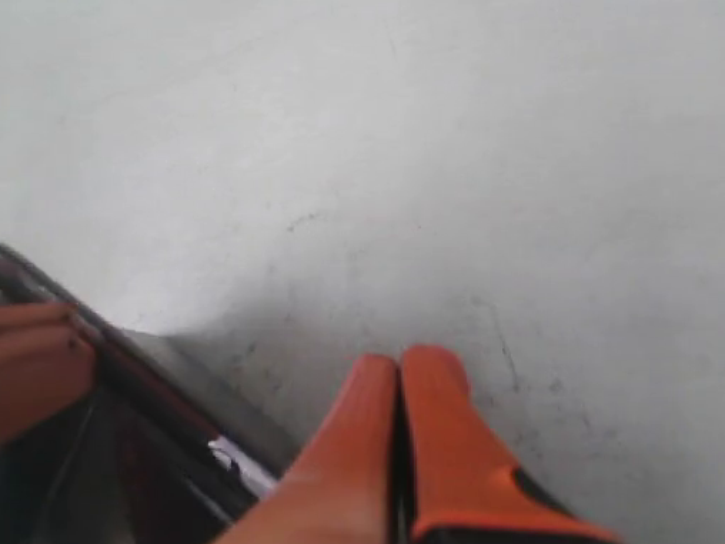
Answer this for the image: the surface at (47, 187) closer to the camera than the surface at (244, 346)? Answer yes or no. no
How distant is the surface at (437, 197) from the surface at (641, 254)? 71 mm
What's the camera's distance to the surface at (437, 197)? 242 mm
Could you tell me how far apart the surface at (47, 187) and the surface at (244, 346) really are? 150 mm
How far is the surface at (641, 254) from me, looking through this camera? 205 mm
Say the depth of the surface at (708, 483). 190 mm
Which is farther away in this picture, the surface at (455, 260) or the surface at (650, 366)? the surface at (455, 260)
